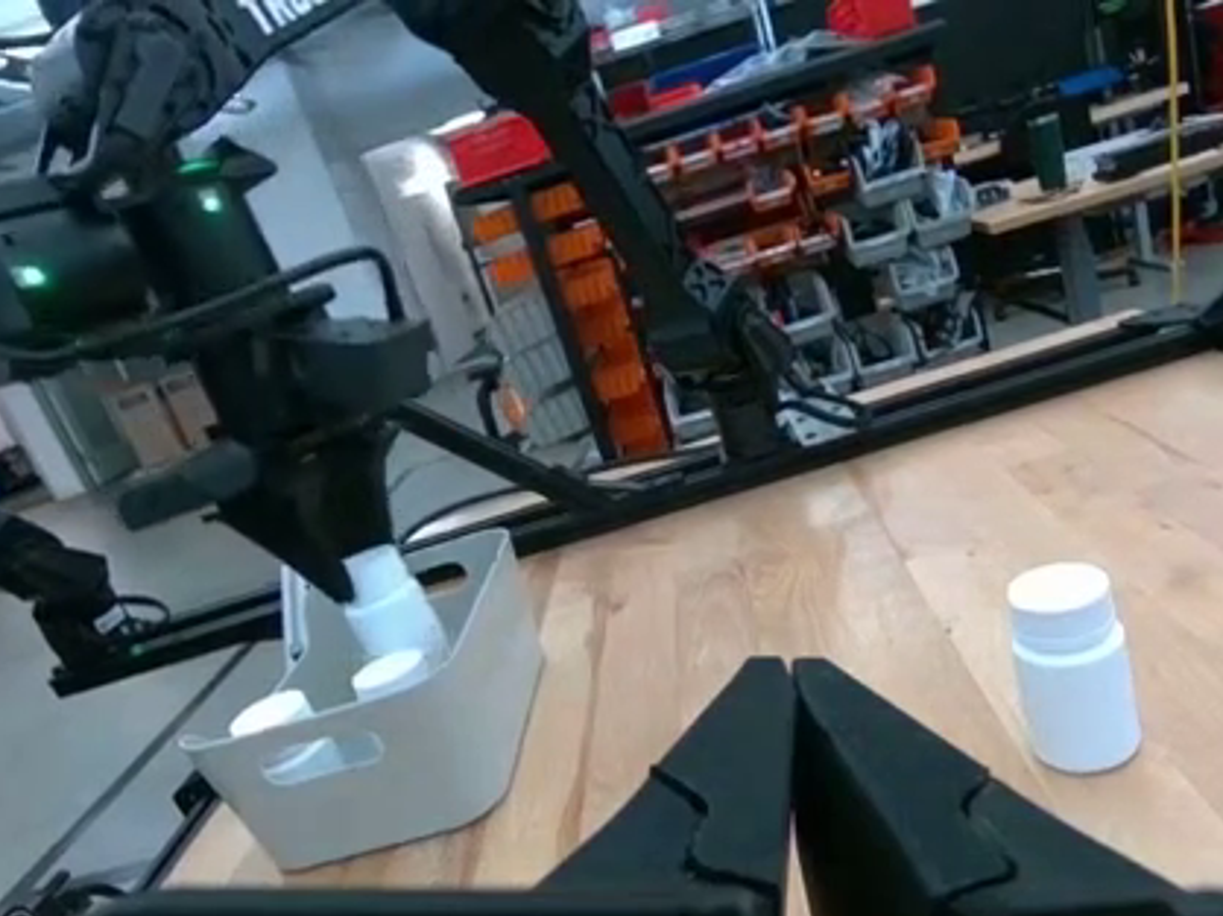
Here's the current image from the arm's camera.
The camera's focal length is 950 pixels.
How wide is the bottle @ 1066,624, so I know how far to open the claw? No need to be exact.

0.04 metres.

